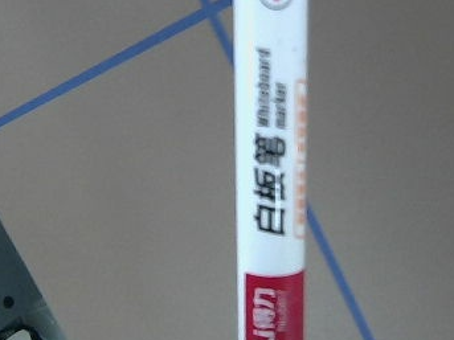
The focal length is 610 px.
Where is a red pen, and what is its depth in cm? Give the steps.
Pixel: (270, 160)
Endpoints: (236, 171), (305, 171)
Size in pixels = 305 - 236 = 69 px
Real size ≈ 1.4 cm
Distance from the camera = focal length × real size / size in pixels = 610 × 1.4 / 69 = 12.4 cm
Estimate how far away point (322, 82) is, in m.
0.497
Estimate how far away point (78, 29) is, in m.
0.591
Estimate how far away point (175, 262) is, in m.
0.646
